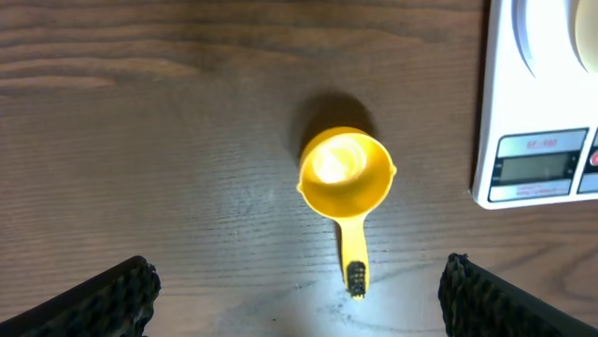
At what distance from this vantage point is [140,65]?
0.21 m

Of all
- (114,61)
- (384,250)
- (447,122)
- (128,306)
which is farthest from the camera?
(384,250)

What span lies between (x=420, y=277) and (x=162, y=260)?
0.22m

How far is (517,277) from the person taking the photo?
0.28 m

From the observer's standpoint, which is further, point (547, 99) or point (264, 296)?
point (264, 296)

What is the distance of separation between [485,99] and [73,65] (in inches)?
11.51

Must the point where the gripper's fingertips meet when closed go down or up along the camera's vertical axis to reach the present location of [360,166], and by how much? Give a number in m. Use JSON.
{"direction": "up", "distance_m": 0.036}

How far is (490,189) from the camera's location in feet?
0.77

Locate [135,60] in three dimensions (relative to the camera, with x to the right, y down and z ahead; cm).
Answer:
(-11.6, -7.5, 20.9)

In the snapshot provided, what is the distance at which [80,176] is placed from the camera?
0.746ft

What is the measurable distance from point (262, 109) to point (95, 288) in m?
0.17

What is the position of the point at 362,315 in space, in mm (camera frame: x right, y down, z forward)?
(56, 134, 277)

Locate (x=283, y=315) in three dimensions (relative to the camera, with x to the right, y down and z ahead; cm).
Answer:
(-1.6, 13.2, 27.2)

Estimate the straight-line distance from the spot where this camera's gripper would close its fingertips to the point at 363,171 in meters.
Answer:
0.15

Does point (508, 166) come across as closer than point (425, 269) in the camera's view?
Yes

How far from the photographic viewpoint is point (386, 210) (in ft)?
0.83

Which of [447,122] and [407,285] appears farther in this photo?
[407,285]

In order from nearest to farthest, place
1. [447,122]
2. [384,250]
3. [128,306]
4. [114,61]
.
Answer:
1. [128,306]
2. [114,61]
3. [447,122]
4. [384,250]

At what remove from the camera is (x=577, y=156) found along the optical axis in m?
0.23

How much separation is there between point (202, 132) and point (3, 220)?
170mm

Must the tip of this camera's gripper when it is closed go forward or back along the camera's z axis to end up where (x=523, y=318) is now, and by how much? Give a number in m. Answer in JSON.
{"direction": "back", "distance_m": 0.029}

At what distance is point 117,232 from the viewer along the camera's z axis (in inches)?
9.47

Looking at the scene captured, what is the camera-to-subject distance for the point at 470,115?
23.6 cm

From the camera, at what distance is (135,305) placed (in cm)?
8.6

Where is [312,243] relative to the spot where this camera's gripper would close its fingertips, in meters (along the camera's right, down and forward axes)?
(0.010, 0.029, 0.160)

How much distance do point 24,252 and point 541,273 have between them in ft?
1.47

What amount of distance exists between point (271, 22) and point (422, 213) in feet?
0.63
